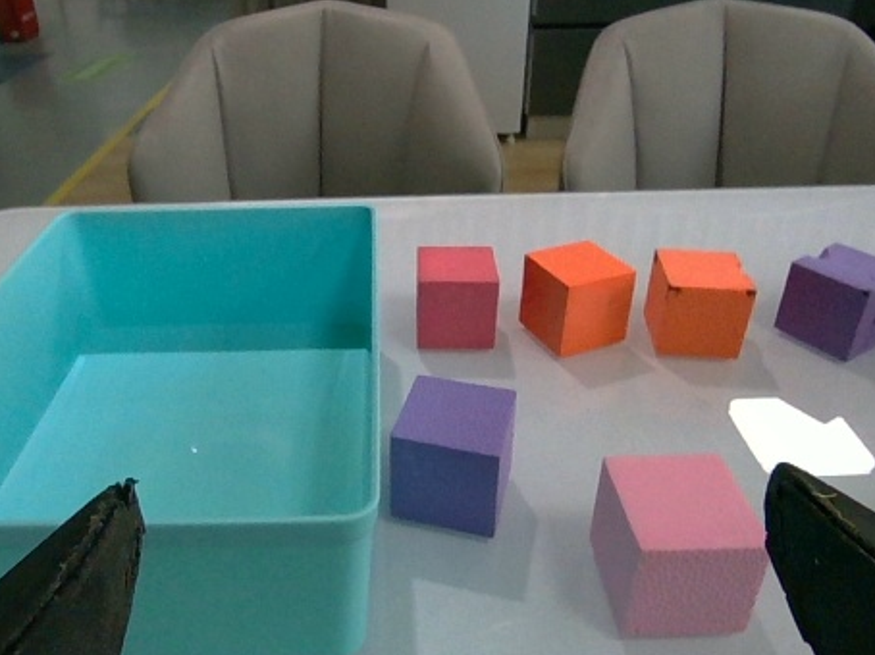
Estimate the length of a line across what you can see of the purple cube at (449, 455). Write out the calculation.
Actual span ≈ 8.0 cm
Endpoints: (438, 527), (461, 382)
Span in pixels = √((461 - 438)² + (527 - 382)²) = 147 px
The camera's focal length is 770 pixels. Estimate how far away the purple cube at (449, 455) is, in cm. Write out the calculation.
Distance = focal length × actual span / span in pixels = 770 × 8.0 / 147 = 41.9 cm
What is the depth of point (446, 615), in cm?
37.6
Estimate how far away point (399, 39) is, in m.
1.008
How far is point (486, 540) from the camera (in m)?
0.418
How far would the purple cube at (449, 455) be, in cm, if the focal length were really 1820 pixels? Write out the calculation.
Distance = focal length × actual span / span in pixels = 1820 × 8.0 / 147 = 99.0 cm
